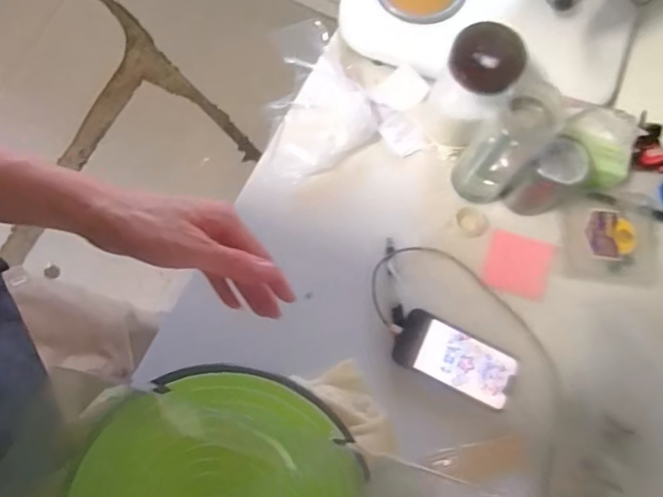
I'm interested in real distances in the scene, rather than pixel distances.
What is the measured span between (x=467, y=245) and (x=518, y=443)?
0.804 ft

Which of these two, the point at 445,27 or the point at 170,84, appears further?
the point at 170,84

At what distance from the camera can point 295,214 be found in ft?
2.198

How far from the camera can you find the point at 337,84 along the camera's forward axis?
69.5 centimetres

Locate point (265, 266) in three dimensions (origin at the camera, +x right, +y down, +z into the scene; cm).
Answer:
(-4.9, 1.3, 37.1)

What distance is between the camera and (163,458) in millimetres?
455

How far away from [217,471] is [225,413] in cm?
5.2

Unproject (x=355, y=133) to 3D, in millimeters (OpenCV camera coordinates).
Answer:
(30, -150, 673)

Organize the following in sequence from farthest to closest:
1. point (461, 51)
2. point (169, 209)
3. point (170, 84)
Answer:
1. point (170, 84)
2. point (461, 51)
3. point (169, 209)

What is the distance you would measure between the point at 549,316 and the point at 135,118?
1.386m

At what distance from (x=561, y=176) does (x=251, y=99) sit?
1452mm

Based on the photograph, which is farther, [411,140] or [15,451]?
[411,140]

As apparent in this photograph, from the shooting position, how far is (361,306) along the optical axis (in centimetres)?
63.1

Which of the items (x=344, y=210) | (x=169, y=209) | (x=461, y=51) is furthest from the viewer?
(x=344, y=210)

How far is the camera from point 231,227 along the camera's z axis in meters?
0.370

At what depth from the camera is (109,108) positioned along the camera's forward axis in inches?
62.87

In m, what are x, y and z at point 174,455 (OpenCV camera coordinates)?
(-0.147, 0.193, 0.456)

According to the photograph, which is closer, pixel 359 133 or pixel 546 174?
pixel 546 174

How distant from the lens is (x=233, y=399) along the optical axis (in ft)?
1.564

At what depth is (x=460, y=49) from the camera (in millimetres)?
590

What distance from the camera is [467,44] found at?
0.588 meters

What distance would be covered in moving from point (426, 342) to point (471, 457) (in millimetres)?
142

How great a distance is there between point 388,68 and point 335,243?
10.79 inches
